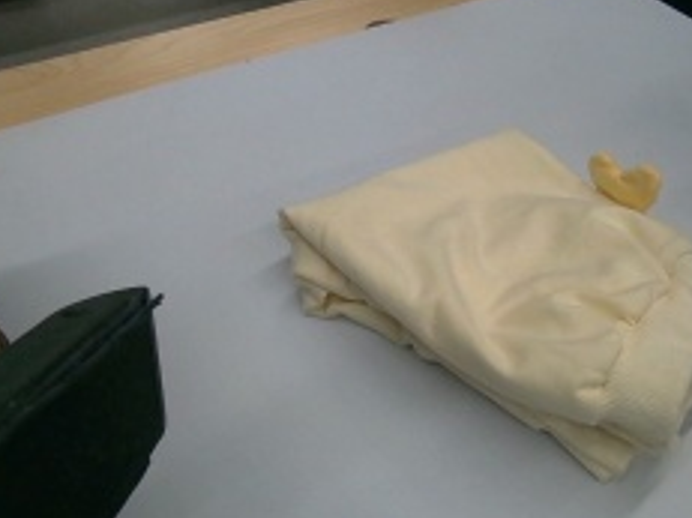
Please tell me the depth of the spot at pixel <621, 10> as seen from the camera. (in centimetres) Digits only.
58.0

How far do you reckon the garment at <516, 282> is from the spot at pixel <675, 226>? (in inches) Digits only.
6.0

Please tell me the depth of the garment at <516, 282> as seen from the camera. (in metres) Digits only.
0.296

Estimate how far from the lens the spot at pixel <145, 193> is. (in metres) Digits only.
0.370

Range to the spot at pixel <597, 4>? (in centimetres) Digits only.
58.6

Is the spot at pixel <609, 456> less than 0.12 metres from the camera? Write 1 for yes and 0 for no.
0

